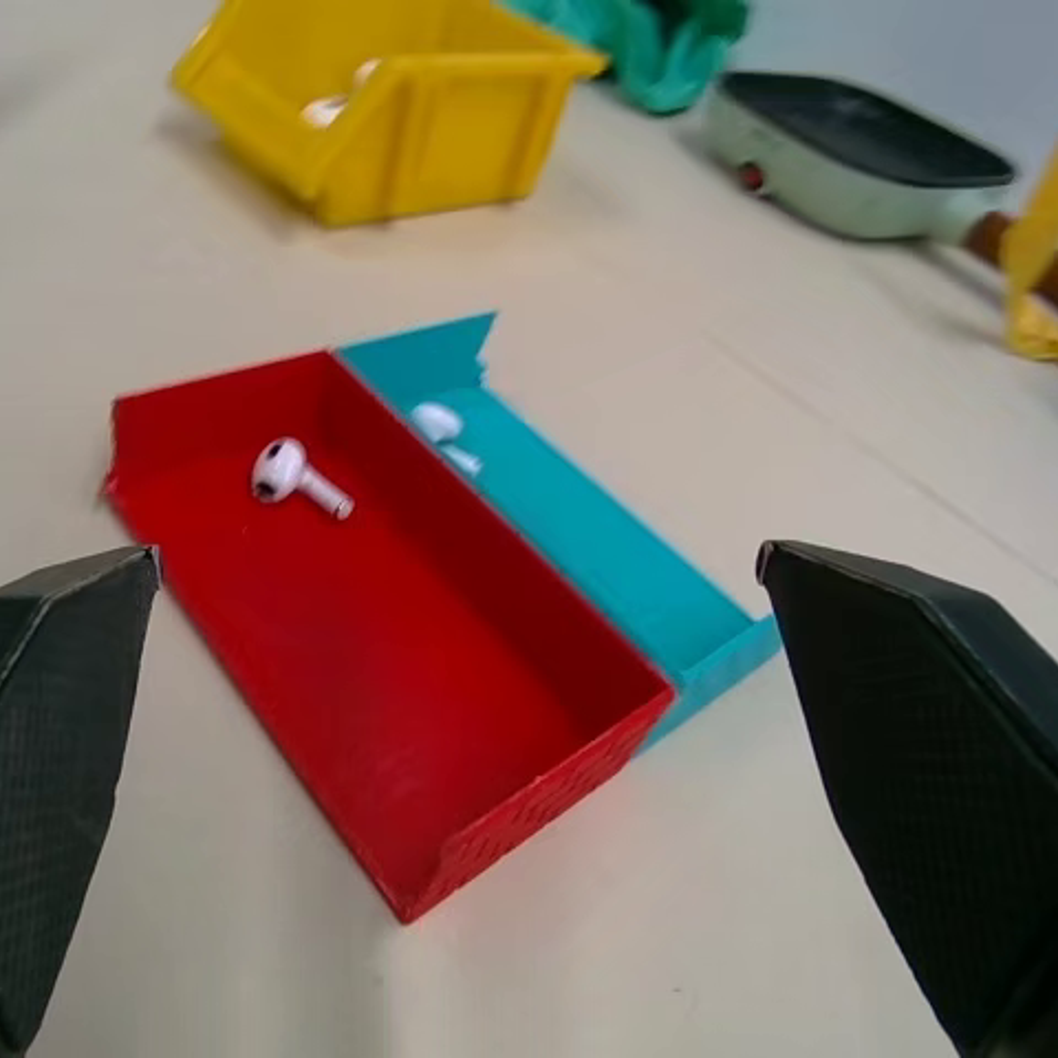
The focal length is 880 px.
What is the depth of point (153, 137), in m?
0.462
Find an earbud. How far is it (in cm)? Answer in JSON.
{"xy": [283, 472], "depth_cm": 27.2}
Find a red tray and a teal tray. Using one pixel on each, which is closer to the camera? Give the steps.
Red tray: pixel (441, 688), depth: about 24.2 cm
Teal tray: pixel (691, 629), depth: about 28.1 cm
Depths: 24.2 < 28.1
Answer: red tray
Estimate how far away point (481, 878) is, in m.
0.207
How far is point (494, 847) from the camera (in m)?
0.197
